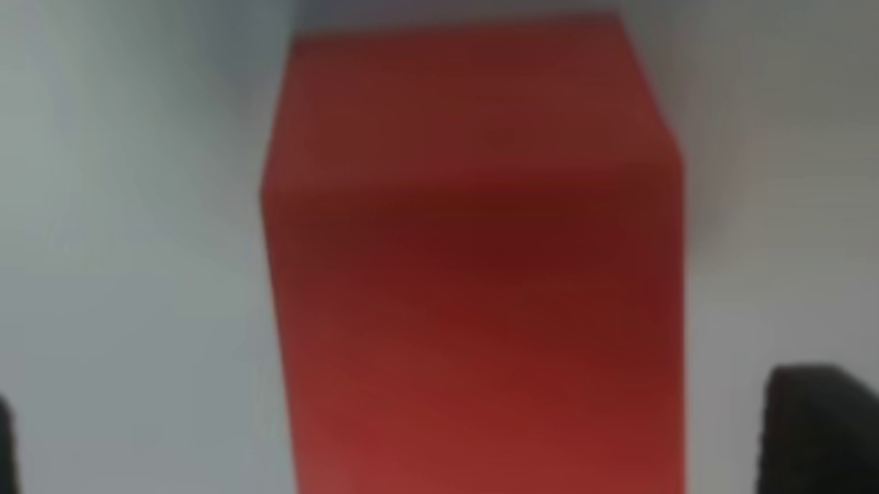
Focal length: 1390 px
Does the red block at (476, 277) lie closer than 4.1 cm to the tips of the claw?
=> Yes.
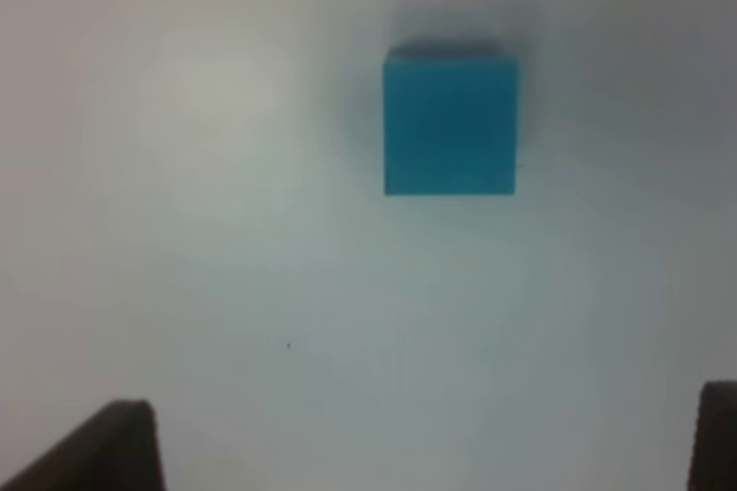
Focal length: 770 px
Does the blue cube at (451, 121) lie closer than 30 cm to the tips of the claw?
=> Yes.
